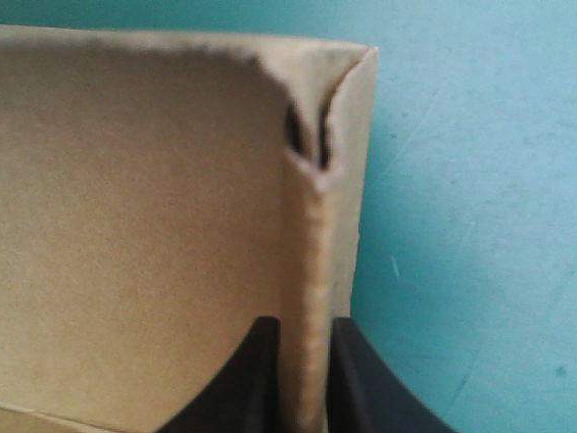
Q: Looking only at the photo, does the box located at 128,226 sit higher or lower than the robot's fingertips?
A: higher
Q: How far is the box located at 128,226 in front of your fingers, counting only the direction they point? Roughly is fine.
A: around 7 cm
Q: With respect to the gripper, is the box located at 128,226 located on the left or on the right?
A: left
